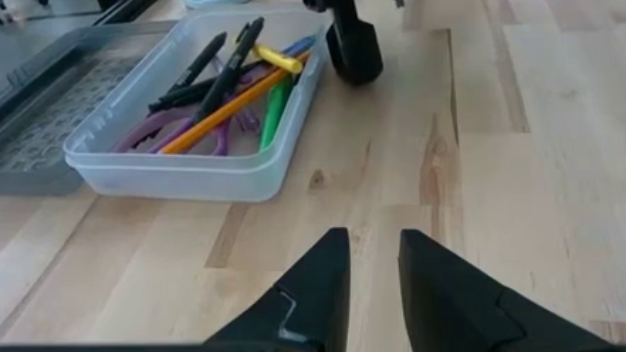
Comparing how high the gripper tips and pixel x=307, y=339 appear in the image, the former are higher.
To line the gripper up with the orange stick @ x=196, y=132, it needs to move 9.6 centimeters to the left.
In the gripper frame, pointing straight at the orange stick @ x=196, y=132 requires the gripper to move down.
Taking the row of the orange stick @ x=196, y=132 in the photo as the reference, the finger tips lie below it.
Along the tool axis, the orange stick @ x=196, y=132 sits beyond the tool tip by 18.3 centimeters.
